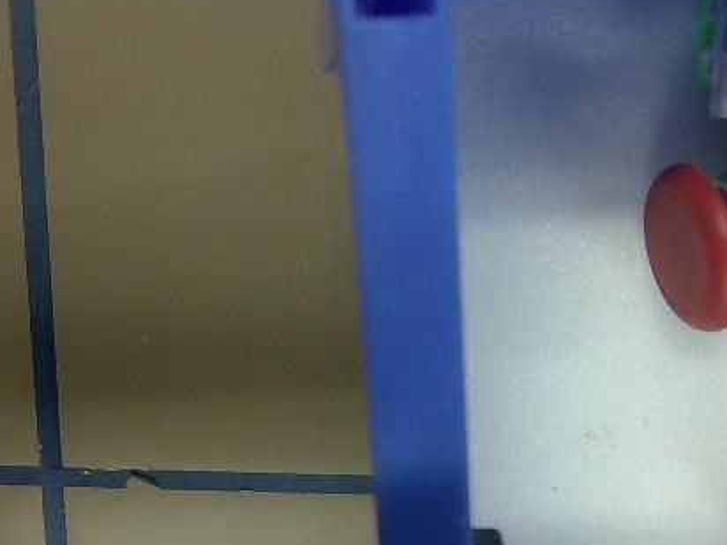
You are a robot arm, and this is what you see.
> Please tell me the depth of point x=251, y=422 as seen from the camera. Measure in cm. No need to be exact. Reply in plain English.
The depth of point x=251, y=422 is 38 cm.
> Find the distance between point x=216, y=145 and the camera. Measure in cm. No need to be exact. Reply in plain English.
In camera coordinates, point x=216, y=145 has a depth of 35 cm.
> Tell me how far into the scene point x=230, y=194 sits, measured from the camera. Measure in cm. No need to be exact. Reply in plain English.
The picture puts point x=230, y=194 at a depth of 35 cm.
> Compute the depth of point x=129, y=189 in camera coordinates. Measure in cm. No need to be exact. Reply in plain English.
Relative to the camera, point x=129, y=189 sits at a depth of 35 cm.
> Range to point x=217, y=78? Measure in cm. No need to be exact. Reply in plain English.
The depth of point x=217, y=78 is 34 cm.
